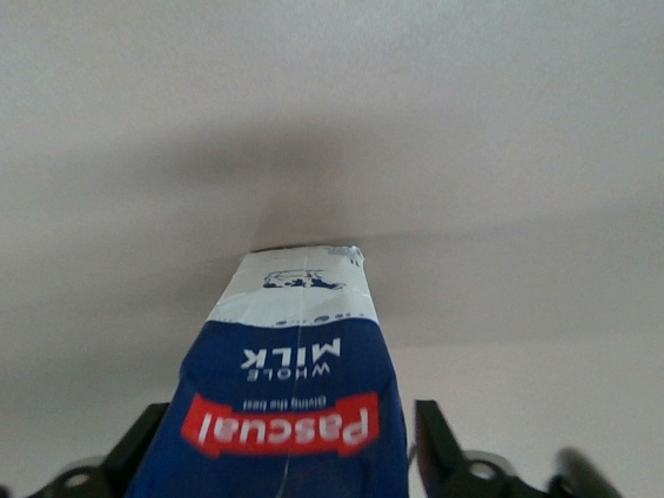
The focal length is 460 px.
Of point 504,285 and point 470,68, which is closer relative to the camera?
point 470,68

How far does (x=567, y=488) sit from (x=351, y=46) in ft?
0.717

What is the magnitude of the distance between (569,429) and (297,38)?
0.328 metres

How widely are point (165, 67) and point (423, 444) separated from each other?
0.226m

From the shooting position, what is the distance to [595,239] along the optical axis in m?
0.282

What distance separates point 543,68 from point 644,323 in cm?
18.5

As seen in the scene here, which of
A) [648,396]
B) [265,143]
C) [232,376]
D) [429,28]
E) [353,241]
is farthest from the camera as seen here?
[648,396]

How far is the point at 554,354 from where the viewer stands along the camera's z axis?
0.314 m

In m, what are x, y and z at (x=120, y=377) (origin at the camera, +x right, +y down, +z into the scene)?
(-0.152, 0.092, 0.322)

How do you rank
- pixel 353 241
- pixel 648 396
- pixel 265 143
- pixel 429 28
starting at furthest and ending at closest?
pixel 648 396
pixel 353 241
pixel 265 143
pixel 429 28

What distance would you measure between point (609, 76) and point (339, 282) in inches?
7.29

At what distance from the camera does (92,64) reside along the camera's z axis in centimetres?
24.4

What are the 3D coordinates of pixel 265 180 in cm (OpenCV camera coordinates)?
(-4.0, -4.1, 26.9)

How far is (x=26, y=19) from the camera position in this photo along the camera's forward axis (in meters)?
0.236

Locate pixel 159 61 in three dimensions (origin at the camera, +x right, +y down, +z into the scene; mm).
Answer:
(-94, -102, 244)

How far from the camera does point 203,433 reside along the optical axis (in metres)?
0.128

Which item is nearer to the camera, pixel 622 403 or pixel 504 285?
pixel 504 285

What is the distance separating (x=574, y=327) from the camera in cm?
30.6

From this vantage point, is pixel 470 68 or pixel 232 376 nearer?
pixel 232 376

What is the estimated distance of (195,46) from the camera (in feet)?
0.792

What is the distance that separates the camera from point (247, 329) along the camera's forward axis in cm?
18.3

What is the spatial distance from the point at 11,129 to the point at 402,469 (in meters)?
0.277

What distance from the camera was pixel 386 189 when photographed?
0.271 metres
